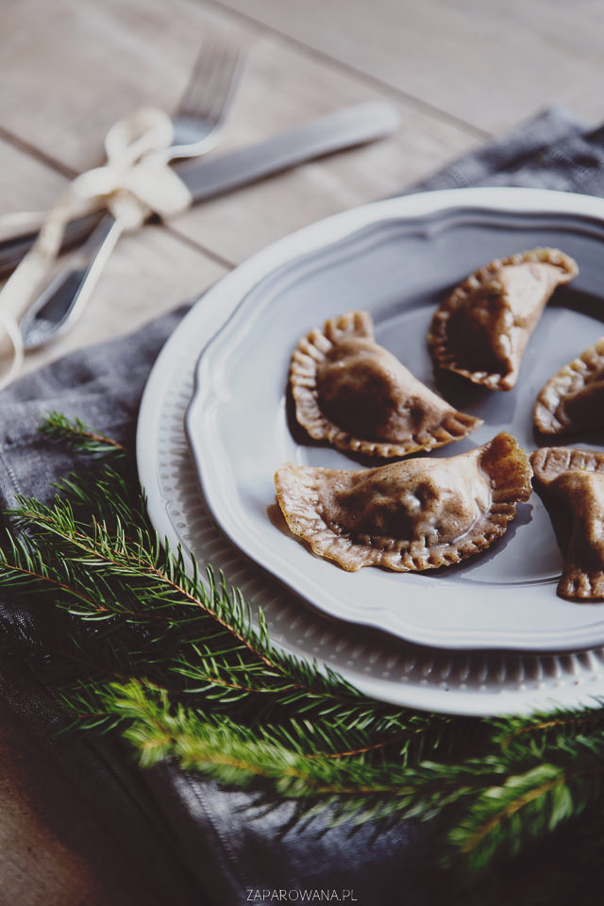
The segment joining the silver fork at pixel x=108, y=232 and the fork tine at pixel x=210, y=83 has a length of 10.5 centimetres.
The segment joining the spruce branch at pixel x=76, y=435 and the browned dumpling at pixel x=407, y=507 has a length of 11.8 centimetres.
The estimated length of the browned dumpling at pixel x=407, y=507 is 7.8 centimetres.
